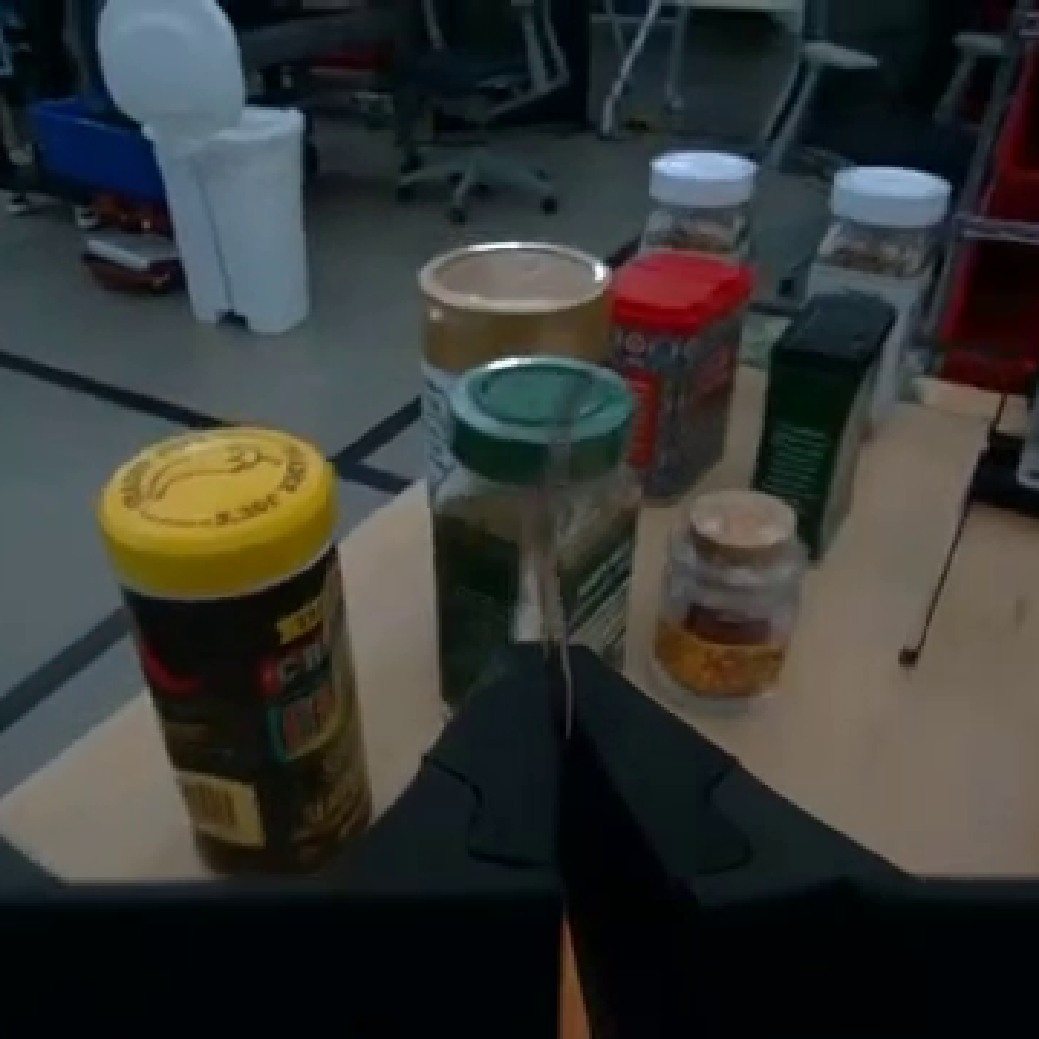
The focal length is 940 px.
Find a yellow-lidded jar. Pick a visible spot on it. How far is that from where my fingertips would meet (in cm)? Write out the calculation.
Where the fingertips would meet: pixel (558, 692), depth ≈ 11.0 cm
Yellow-lidded jar: pixel (217, 506), depth ≈ 18.4 cm
Forward = object depth - fingertip depth = 18.4 - 11.0 = 7.4 cm
Right of the fingertips ≈ -6.0 cm
Down from the fingertips ≈ -2.4 cm
Total distance = √(forward² + right² + down²) = √(7.4² + (-6.0)² + (-2.4)²) = 9.8 cm
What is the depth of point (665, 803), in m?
0.07
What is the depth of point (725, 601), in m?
0.26
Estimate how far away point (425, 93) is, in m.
3.60
